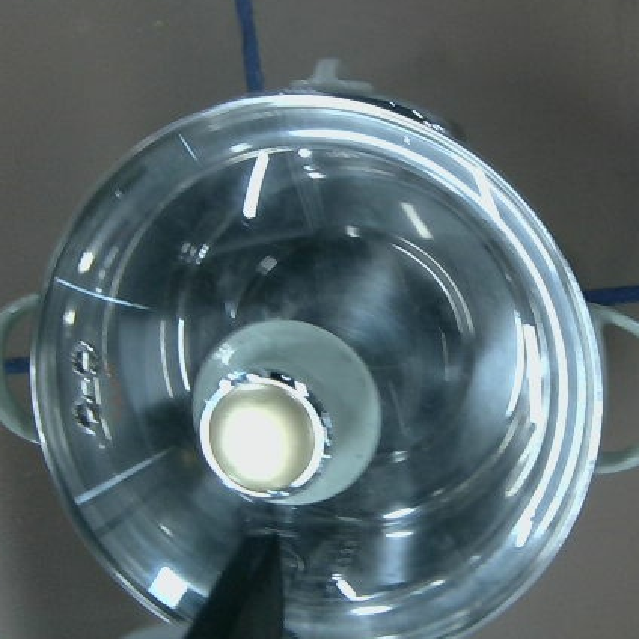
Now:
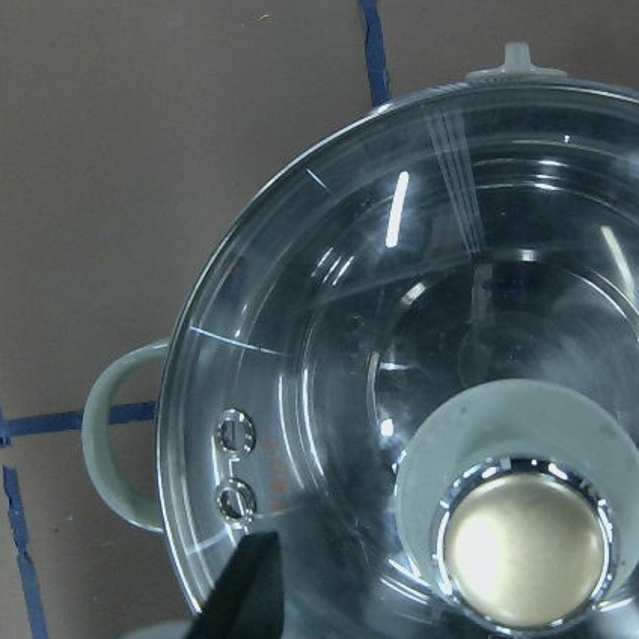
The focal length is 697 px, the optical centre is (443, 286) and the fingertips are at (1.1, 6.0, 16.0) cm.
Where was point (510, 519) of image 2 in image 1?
[258, 414]
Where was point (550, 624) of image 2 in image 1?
[275, 493]
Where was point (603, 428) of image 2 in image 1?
[342, 356]
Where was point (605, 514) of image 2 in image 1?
[328, 417]
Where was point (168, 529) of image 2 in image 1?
[41, 435]
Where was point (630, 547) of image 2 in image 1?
[355, 443]
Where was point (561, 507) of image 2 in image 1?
[291, 407]
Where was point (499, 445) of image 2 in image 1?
[262, 362]
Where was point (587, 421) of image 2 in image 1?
[330, 350]
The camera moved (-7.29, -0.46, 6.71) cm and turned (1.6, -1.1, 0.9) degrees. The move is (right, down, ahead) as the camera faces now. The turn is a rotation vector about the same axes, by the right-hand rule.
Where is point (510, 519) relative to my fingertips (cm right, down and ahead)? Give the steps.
Match in image 1: (258, 414)
Lens distortion: small
Corrected for the turn = (258, 414) rotated by (-1.6, 1.1, -0.9) degrees = (273, 436)
Shift in x = 273 - 510 = -237 px
Pixels from centre = 273 - 443 = -170 px
Depth = (focal length · move right - pixels from centre · move ahead) / shift = (697 · (-7.29) - (-170) · 6.71) / (-237) = (-5081.13 - (-1140.7)) / (-237) = -3940.43 / (-237) = 16.6 cm
Right of the camera = (x - centre x) · depth / focal length = (510 - 443) · 16.6 / 697 = 1.6 cm
Down from the camera = (y - centre y) · depth / focal length = (519 - 286) · 16.6 / 697 = 5.5 cm
Offset = (right, down, depth) - fingertips = (1.6, 5.5, 16.6) - (1.1, 6.0, 16.0) = (0.5, -0.5, 0.6) cm
Between the fingers? maybe
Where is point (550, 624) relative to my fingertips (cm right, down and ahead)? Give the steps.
Match in image 1: (275, 493)
Lens distortion: small
Corrected for the turn = (275, 493) rotated by (-1.6, 1.1, -0.9) degrees = (291, 516)
Shift in x = 291 - 550 = -259 px
Pixels from centre = 291 - 443 = -152 px
Depth = (focal length · move right - pixels from centre · move ahead) / shift = (697 · (-7.29) - (-152) · 6.71) / (-259) = (-5081.13 - (-1019.92)) / (-259) = -4061.21 / (-259) = 15.7 cm
Right of the camera = (x - centre x) · depth / focal length = (550 - 443) · 15.7 / 697 = 2.4 cm
Down from the camera = (y - centre y) · depth / focal length = (624 - 286) · 15.7 / 697 = 7.6 cm
Offset = (right, down, depth) - fingertips = (2.4, 7.6, 15.7) - (1.1, 6.0, 16.0) = (1.3, 1.6, -0.3) cm
Between the fingers? maybe
